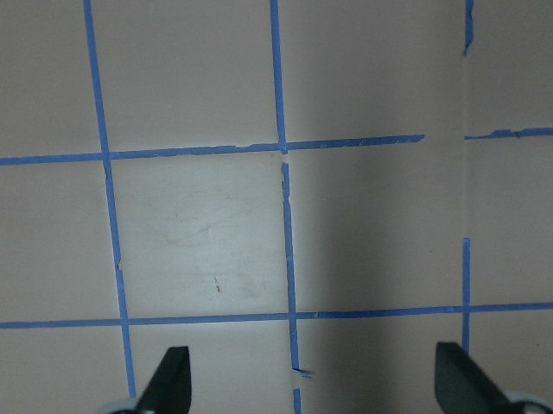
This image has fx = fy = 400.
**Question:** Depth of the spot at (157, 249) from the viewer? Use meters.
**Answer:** 0.558 meters

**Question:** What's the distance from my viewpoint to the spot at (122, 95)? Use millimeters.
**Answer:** 529 millimeters

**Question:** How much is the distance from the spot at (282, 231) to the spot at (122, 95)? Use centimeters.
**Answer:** 28.0 centimeters

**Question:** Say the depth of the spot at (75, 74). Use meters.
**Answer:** 0.527 meters

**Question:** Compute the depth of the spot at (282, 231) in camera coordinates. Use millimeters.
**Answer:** 549 millimeters

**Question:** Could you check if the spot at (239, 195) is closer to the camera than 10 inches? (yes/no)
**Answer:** No

